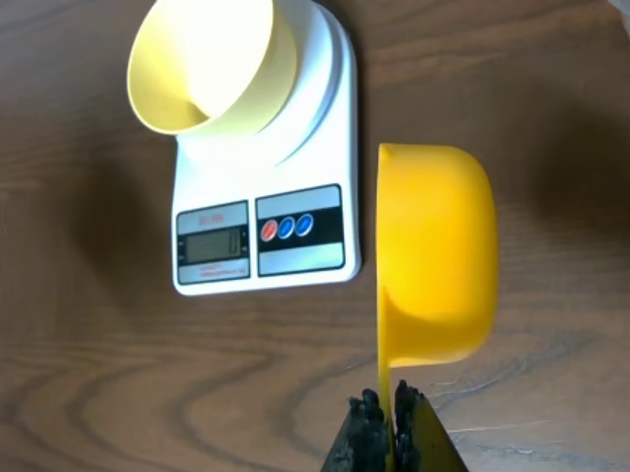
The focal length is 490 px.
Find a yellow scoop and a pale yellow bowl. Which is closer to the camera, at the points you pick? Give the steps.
Yellow scoop: pixel (435, 231), depth ~ 9.9 cm
Pale yellow bowl: pixel (213, 57), depth ~ 34.2 cm
Comparison: 9.9 < 34.2
Answer: yellow scoop
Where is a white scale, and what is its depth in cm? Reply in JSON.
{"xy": [267, 185], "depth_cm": 33.1}
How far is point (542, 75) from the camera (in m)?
0.29
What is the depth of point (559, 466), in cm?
24.6
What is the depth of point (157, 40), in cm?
32.6
